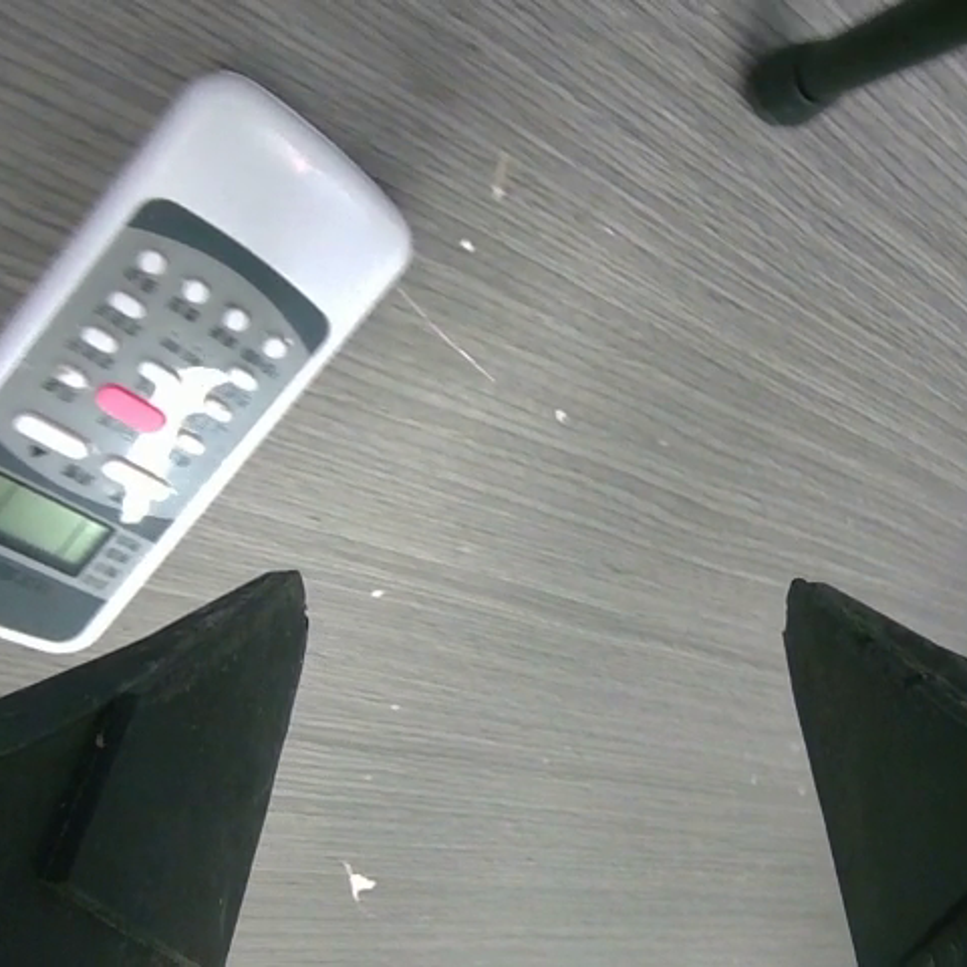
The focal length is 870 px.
Follow the gripper's pointing line: does it get within 0.043 m of the white remote control near (137, 363)? Format: JSON
Answer: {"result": false}
